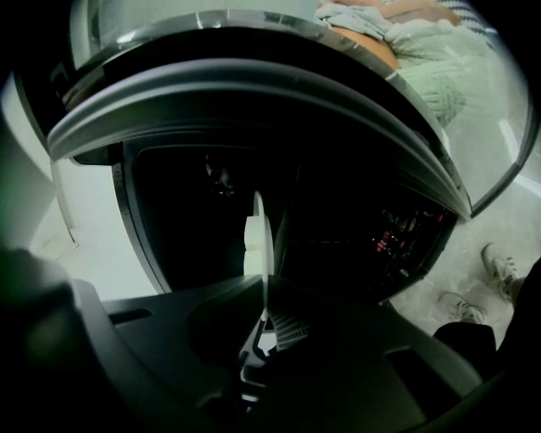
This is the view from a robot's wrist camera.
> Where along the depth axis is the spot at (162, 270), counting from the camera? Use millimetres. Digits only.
119
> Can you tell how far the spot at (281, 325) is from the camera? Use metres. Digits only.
0.08
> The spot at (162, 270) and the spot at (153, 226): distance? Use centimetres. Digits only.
6
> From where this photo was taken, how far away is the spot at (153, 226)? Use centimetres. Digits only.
11
